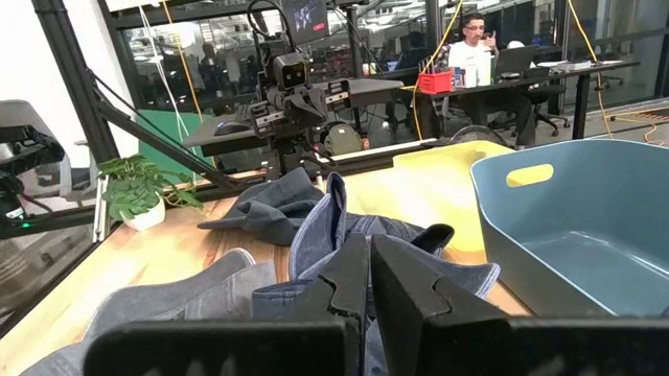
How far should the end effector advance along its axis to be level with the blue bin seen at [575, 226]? 27.1 cm from the fingertips.
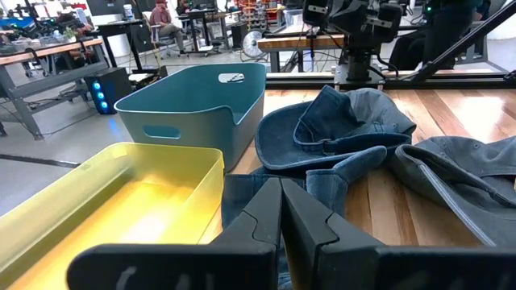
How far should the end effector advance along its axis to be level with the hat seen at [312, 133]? 32.1 cm from the fingertips.
